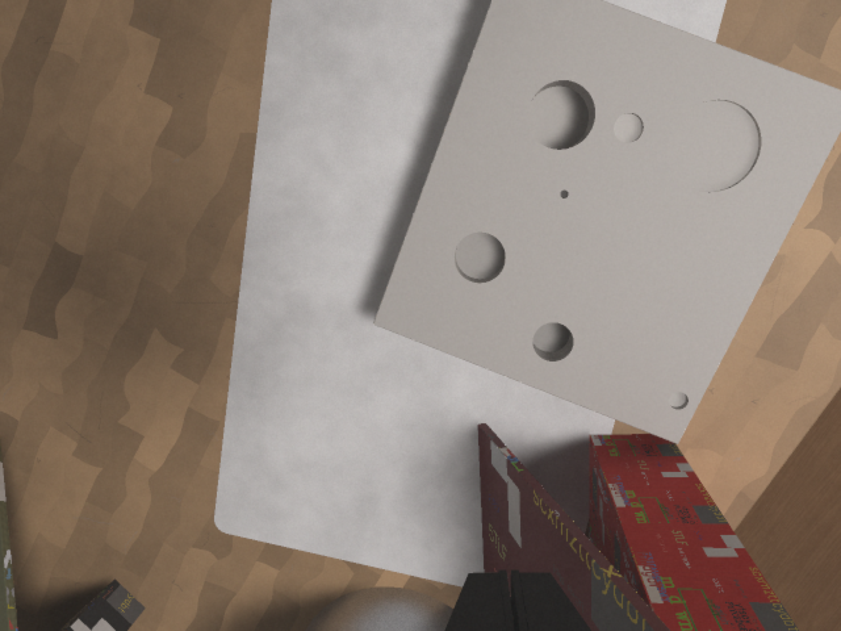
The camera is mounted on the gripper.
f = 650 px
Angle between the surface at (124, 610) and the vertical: 0 degrees
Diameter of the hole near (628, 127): 0.6 inches
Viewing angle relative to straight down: 14 degrees
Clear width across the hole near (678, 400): 0.4 inches
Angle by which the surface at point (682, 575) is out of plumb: 0 degrees
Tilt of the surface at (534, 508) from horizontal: 71 degrees
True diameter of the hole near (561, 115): 1.4 inches
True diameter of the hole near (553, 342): 0.9 inches
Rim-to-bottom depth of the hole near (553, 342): 0.8 inches
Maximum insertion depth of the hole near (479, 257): 0.5 inches
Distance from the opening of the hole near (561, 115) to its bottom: 1.0 inches
